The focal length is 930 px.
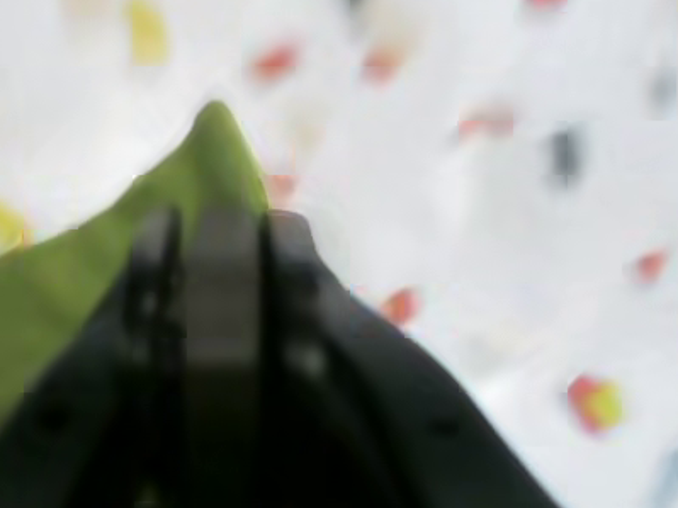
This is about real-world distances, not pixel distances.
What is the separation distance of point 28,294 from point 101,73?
0.04 metres

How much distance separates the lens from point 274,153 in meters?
0.15

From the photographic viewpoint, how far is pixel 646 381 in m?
0.16

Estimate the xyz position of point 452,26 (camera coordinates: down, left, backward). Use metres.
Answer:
(-0.036, -0.018, -0.159)

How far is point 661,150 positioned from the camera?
0.17 metres

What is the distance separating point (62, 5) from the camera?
0.14m

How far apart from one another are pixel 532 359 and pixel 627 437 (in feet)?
0.07

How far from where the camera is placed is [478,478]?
0.08 meters

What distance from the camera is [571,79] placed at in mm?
163

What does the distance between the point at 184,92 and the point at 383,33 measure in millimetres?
34

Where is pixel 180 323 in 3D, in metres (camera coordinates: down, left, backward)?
(0.007, 0.016, -0.092)

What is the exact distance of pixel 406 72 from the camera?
0.16 metres

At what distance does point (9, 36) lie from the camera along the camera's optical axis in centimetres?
14.3

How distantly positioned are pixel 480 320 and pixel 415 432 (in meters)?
0.08

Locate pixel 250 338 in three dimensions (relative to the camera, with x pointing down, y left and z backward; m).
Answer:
(0.008, 0.009, -0.090)

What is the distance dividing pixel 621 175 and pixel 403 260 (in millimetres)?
40

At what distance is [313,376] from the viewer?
0.297 ft
